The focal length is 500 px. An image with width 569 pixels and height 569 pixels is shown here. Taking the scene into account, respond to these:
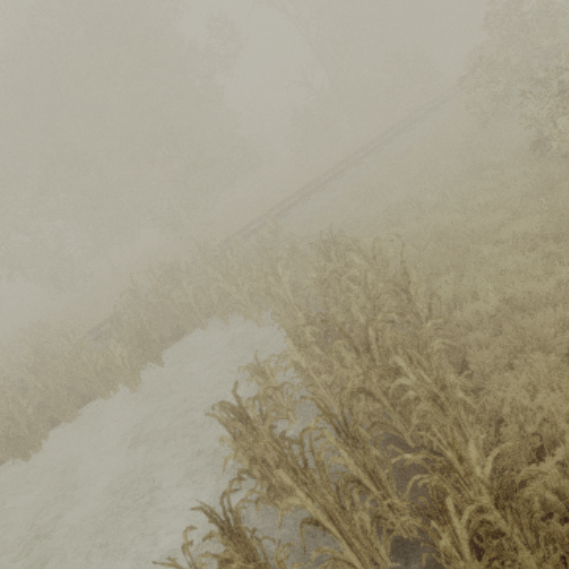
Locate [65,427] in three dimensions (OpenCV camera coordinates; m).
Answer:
(-6.19, 4.04, 13.37)

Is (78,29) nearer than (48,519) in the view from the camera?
No

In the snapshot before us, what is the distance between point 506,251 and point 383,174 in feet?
35.4

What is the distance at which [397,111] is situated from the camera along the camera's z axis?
32.0 meters

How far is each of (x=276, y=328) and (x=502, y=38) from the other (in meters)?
14.5

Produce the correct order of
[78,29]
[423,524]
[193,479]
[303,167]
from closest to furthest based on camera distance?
[423,524] → [193,479] → [78,29] → [303,167]

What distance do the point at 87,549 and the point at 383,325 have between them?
20.1 ft

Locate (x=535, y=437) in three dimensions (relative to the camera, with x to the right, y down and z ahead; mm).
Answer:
(2562, 1606, 5597)

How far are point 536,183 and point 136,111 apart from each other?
21.2 m

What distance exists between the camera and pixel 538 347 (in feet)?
22.8

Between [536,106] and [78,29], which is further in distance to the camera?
[78,29]

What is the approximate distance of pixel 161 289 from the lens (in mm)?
15797

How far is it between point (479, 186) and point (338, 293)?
4870mm

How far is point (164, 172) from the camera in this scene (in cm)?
2556

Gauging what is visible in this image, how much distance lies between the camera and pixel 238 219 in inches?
1005

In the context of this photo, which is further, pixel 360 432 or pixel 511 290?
pixel 511 290

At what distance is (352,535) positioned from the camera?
5.17 metres

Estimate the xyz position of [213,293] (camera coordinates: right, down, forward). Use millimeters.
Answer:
(-2048, 277, 13952)

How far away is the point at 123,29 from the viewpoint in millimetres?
23728

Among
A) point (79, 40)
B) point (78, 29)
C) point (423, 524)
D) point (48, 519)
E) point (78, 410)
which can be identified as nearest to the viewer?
point (423, 524)

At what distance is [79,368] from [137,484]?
4940 millimetres

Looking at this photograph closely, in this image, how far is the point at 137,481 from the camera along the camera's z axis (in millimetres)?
9138

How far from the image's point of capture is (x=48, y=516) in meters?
9.58
